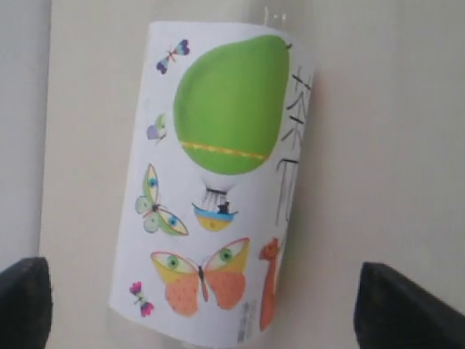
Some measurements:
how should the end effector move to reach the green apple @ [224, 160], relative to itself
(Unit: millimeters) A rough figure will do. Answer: 5 right; 24 up; 42 forward
